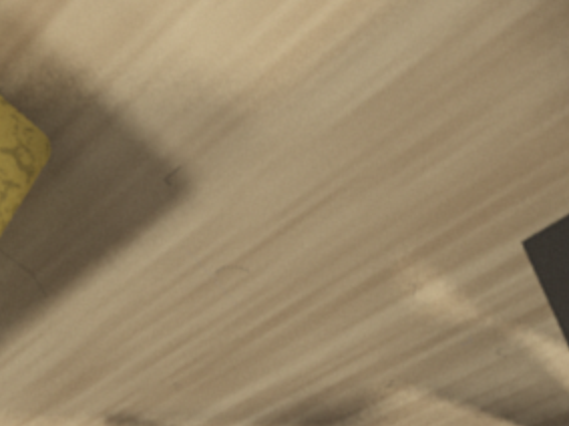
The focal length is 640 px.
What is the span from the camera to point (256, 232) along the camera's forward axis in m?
0.098

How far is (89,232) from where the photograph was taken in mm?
98

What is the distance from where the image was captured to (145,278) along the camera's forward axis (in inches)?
4.07

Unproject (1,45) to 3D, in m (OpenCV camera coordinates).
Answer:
(-0.036, -0.021, 0.082)

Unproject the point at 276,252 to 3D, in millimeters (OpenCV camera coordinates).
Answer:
(-1, 6, 100)

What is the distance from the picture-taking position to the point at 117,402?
0.121 metres

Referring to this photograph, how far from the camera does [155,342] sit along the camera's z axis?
0.112 meters

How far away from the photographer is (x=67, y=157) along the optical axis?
0.091 meters

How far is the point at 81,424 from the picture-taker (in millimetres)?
125

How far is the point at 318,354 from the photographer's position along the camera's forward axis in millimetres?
112

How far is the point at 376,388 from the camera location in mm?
117
